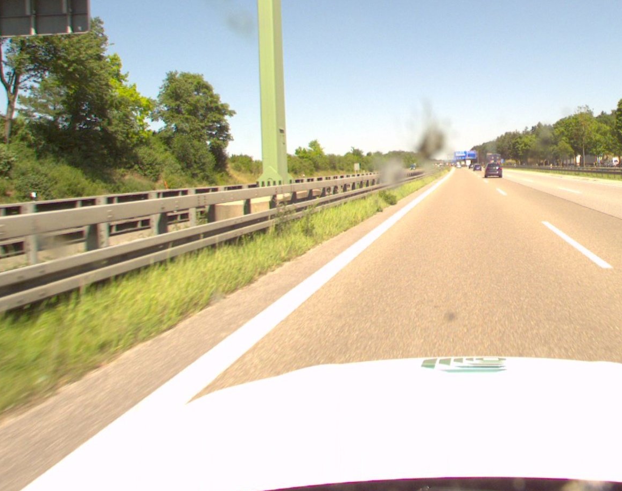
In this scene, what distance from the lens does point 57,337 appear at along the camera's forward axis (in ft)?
16.2

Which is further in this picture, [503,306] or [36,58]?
[36,58]

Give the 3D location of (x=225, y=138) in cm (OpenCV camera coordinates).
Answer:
(-894, -1202, 6248)

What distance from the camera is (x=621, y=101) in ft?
198

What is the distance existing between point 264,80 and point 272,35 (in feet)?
3.74

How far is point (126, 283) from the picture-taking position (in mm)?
6193

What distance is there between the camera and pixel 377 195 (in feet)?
58.3

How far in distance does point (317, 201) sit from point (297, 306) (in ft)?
24.7

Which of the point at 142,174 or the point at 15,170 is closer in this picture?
the point at 15,170

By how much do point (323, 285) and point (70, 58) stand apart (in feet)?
120

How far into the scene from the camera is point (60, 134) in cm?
4509

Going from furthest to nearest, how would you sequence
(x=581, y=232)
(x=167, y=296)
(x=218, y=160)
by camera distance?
(x=218, y=160) > (x=581, y=232) > (x=167, y=296)

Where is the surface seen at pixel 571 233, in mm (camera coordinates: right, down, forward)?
(5255, -131, 9802)

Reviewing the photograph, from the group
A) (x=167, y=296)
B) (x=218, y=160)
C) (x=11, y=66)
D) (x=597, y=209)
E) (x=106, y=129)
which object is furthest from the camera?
(x=218, y=160)

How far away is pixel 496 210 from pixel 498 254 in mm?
8152

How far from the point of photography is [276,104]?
534 inches

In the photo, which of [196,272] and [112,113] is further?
[112,113]

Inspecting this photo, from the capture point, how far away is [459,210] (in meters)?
15.9

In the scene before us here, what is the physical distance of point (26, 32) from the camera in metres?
16.2

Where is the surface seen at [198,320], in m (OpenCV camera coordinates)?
(-1.00, 0.68, 5.78)

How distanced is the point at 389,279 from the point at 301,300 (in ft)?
4.22

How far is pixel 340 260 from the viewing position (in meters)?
8.48

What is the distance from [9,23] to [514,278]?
15.9 metres
